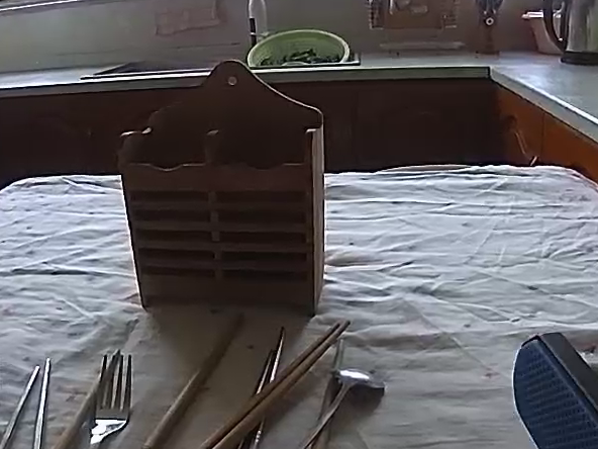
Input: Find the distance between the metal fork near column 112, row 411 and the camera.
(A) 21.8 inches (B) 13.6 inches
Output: B
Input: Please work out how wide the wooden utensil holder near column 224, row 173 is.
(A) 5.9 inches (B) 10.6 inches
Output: A
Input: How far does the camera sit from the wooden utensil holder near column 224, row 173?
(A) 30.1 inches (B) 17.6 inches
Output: B
